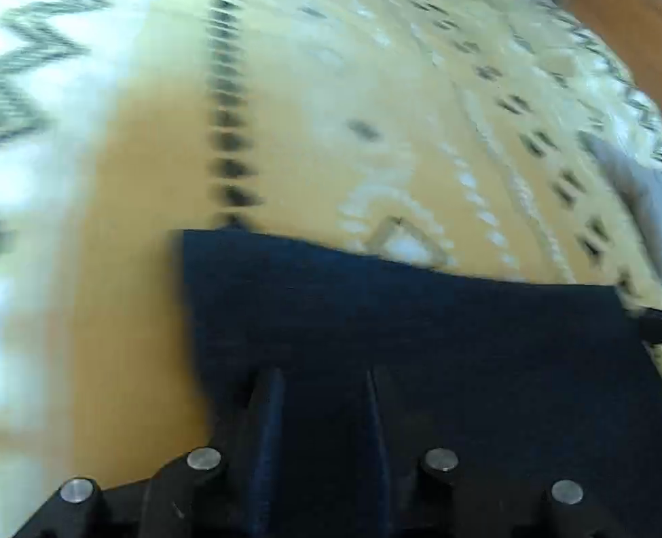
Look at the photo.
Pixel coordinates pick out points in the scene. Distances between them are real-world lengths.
Question: Work out how far the spot at x=117, y=124 is from the spot at x=121, y=504. Use a full sentence.
Answer: The real-world distance between the spot at x=117, y=124 and the spot at x=121, y=504 is approximately 16.9 centimeters.

Question: Measure the straight-line distance from the spot at x=193, y=126 to the spot at x=154, y=505. Use a full sentence.
Answer: The straight-line distance between the spot at x=193, y=126 and the spot at x=154, y=505 is 18.1 centimeters.

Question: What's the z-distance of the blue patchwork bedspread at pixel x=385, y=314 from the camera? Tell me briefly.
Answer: I can't spot any blue patchwork bedspread.

